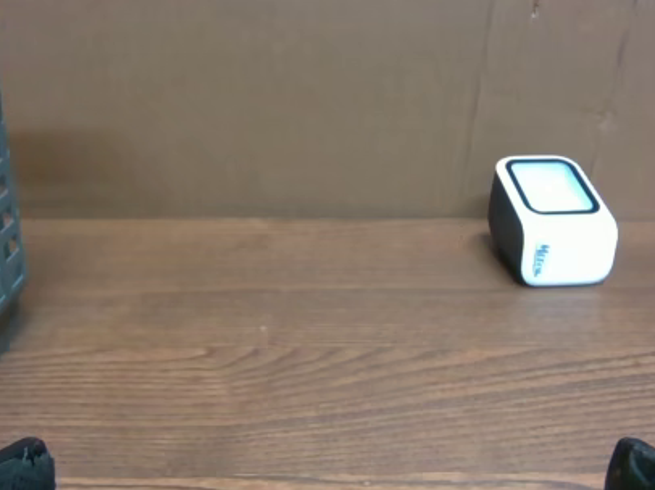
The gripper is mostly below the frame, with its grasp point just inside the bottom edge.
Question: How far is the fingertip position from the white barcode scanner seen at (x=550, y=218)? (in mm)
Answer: 422 millimetres

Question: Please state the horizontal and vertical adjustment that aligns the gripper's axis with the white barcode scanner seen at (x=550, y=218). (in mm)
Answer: 200 millimetres right and 79 millimetres down

